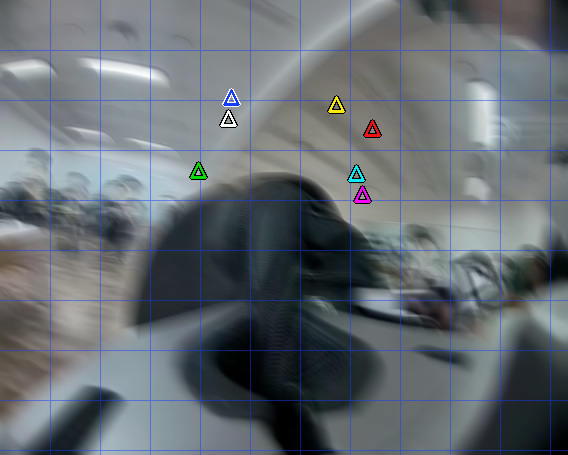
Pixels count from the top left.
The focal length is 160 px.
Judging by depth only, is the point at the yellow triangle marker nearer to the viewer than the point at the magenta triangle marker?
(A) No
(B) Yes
B

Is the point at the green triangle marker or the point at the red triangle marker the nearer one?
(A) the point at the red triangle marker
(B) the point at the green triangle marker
A

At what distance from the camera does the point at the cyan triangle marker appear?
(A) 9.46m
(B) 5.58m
B

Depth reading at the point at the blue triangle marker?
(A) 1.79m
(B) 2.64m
B

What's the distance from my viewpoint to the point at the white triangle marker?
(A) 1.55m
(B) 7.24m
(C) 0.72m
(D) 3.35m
D

